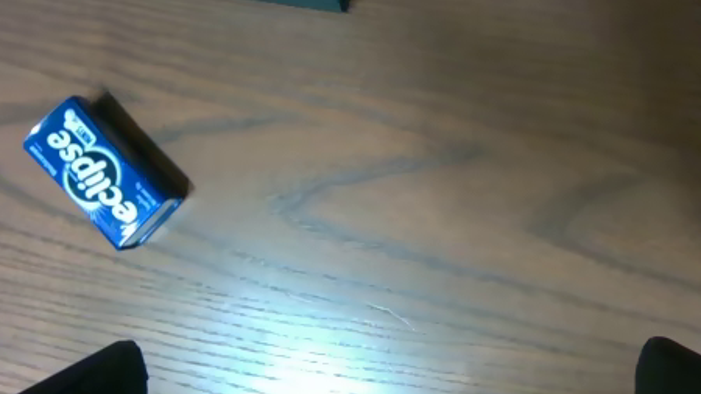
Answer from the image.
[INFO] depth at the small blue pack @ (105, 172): 0.261 metres.
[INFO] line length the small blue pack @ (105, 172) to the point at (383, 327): 0.162 metres.
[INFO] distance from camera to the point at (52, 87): 0.293 metres.
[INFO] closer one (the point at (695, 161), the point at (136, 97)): The point at (695, 161).
